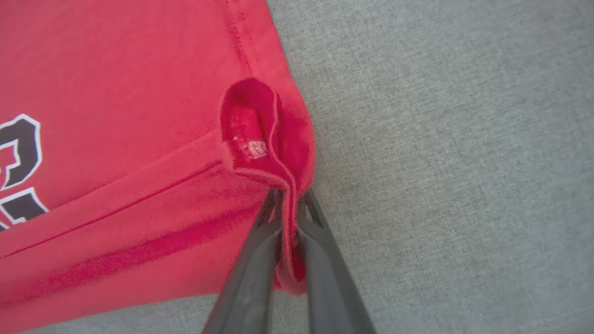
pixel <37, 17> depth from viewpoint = 14 centimeters
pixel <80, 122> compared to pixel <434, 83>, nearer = pixel <434, 83>
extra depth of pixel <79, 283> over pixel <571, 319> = 3 centimeters
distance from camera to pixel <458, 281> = 10 centimeters
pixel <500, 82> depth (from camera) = 10 centimeters
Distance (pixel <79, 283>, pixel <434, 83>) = 20 centimeters
